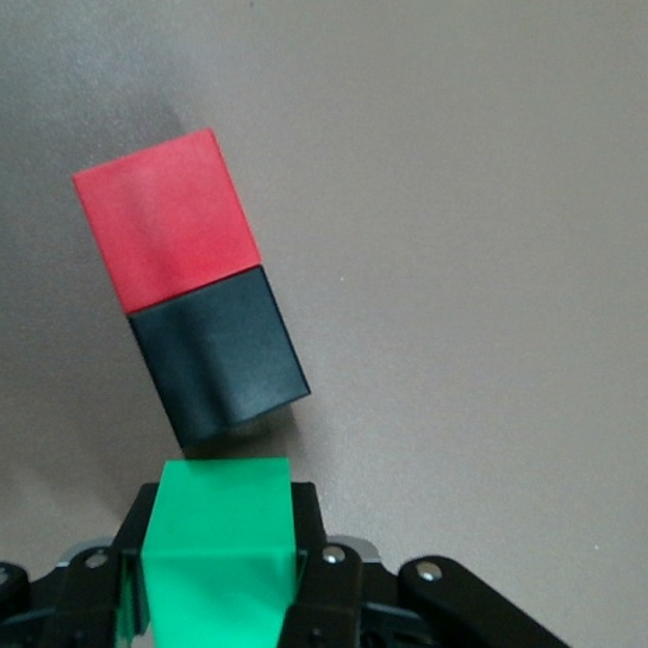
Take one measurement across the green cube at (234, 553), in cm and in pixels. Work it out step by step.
True span ≈ 3.3 cm
Endpoints: (142, 553), (296, 553)
Apparent span = 296 − 142 = 154 px
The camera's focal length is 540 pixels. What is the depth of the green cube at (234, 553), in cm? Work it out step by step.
Distance from the camera = focal length × true span ÷ apparent span = 540 × 3.3 ÷ 154 = 11.6 cm
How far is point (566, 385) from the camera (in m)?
0.182
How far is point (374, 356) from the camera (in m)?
0.171
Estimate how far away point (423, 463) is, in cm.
17.3
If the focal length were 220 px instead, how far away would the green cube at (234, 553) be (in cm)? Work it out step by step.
Distance from the camera = focal length × true span ÷ apparent span = 220 × 3.3 ÷ 154 = 4.7 cm
